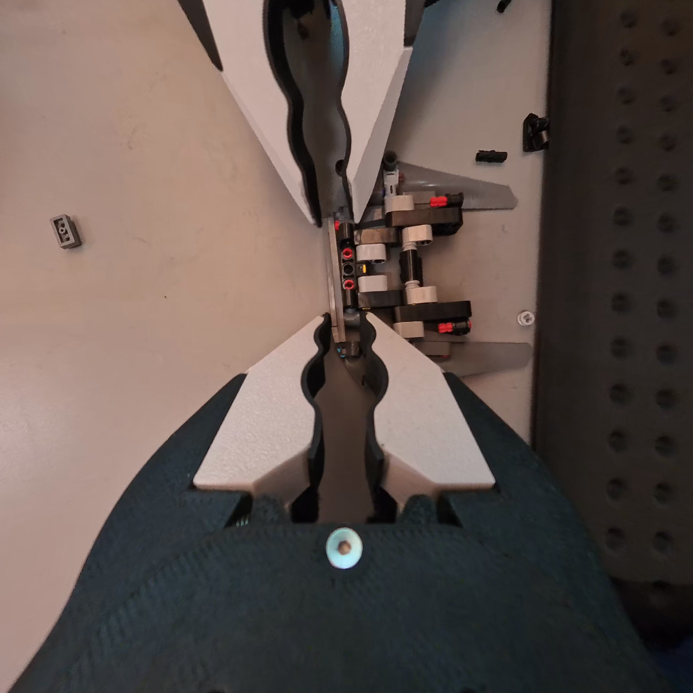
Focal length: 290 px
**At what distance from the camera does the black pin-hole beam @ (348, 268) appear?
(A) 25 cm (B) 15 cm**
(B) 15 cm

**is the point at (208, 12) more distant from the lens than the loose small dark grey brick @ (66, 231)
(A) Yes (B) No**
(B) No

**What is the true 3D distance from the black pin-hole beam @ (348, 268) to the loose small dark grey brick @ (66, 231)?
(A) 8 cm (B) 56 cm (C) 15 cm (D) 29 cm**
(C) 15 cm

**Camera distance of the pale tabletop @ (150, 337)?
(A) 33 cm (B) 15 cm (C) 72 cm (D) 7 cm**
(B) 15 cm

